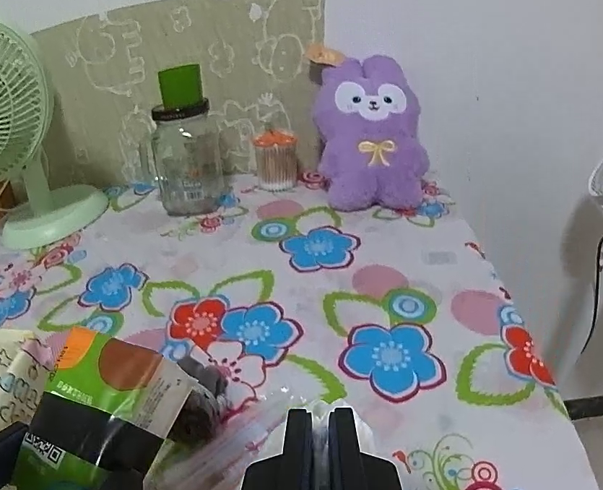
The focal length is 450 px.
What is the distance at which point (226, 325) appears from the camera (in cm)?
36.7

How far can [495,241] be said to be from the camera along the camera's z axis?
73.8 centimetres

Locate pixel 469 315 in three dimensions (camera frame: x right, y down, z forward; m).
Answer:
(0.146, 0.059, 0.364)

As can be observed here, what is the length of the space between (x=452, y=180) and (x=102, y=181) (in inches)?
22.42

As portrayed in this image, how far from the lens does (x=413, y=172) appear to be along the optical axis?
53.3cm

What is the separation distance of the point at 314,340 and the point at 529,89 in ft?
1.765

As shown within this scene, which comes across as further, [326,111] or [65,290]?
[326,111]

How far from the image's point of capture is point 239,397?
0.981 feet

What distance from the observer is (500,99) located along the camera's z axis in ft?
2.016

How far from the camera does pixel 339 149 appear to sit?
0.537m

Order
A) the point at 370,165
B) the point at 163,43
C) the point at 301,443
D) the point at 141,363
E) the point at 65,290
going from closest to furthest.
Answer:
the point at 301,443, the point at 141,363, the point at 65,290, the point at 370,165, the point at 163,43

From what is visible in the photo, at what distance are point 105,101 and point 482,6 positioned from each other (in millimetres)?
576

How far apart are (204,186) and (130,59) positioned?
0.828 ft

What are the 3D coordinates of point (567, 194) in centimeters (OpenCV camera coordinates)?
(46.5, -10.5, 68.5)

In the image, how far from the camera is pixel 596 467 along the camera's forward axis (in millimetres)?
884

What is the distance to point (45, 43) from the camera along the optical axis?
56.3cm

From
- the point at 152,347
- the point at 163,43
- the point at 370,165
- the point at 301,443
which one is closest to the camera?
the point at 301,443

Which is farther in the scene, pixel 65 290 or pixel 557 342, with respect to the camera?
pixel 557 342

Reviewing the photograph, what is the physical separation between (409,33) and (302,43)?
15.1 cm

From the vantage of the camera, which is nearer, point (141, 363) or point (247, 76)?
point (141, 363)

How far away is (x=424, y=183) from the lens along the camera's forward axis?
2.002 feet

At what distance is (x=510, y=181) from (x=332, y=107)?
0.340 meters

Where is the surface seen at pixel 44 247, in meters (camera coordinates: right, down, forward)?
(-0.342, -0.007, 0.524)
